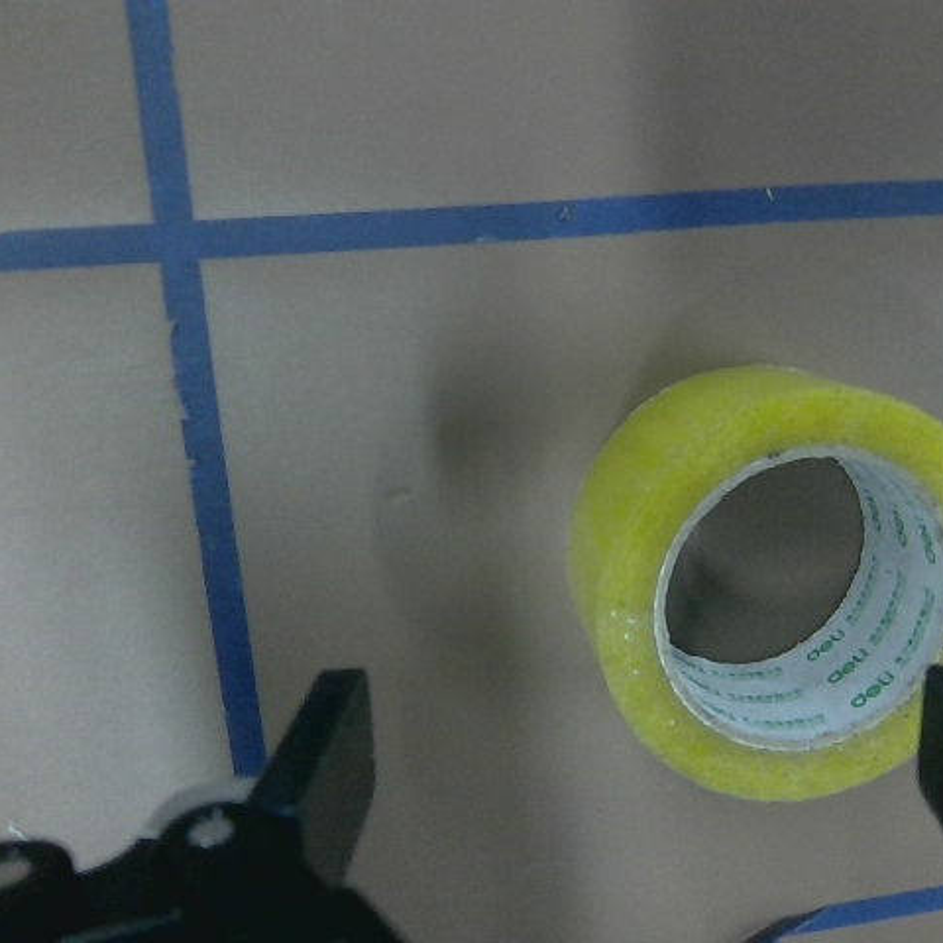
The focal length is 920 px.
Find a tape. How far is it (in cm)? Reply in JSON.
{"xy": [808, 721], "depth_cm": 25.4}
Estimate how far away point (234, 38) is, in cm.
22.5
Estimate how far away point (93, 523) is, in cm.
24.5
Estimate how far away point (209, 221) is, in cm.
23.3
